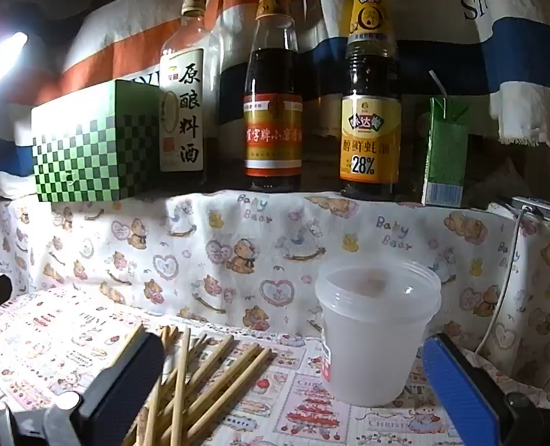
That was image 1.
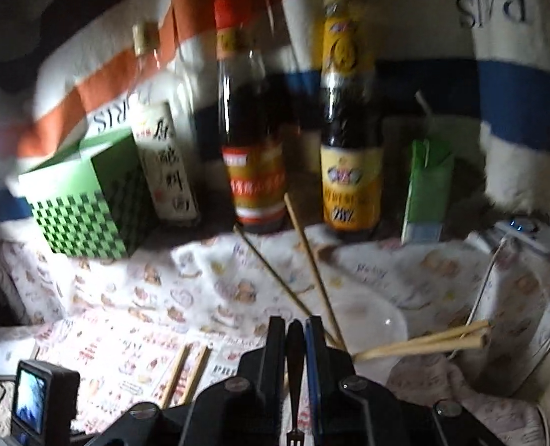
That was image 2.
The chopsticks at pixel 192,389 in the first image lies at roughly 224 millimeters from the camera.
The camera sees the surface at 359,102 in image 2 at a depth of 242 millimeters.
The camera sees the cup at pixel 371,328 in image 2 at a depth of 293 millimeters.
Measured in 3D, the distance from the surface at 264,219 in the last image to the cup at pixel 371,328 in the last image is 164 millimeters.
